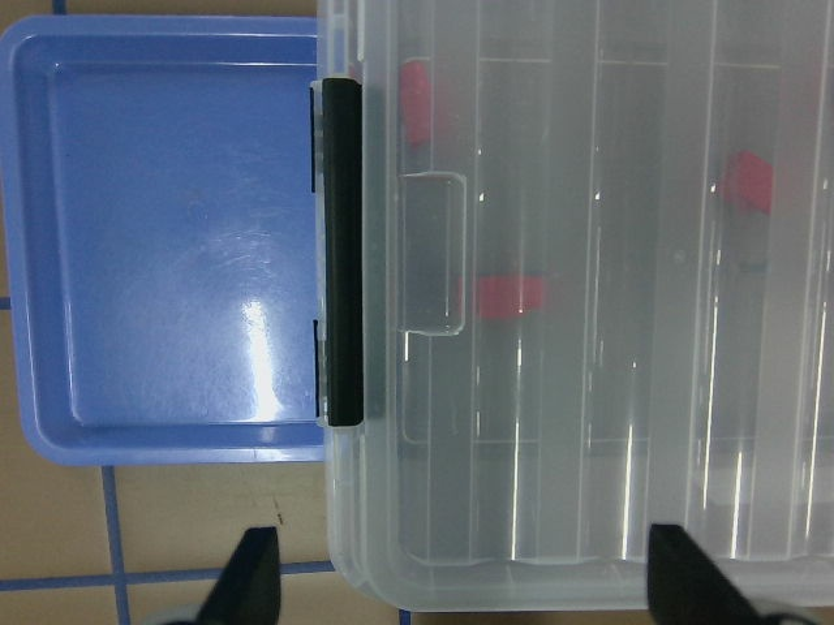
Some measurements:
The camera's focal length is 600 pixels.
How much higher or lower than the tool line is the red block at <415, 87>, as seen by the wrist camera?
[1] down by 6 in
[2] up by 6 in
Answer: 2
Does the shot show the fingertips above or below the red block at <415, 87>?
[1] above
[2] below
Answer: 2
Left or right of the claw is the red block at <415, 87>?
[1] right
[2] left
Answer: 2
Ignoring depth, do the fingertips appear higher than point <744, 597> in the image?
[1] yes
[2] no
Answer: 1
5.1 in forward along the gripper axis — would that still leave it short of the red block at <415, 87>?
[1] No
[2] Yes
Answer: 2
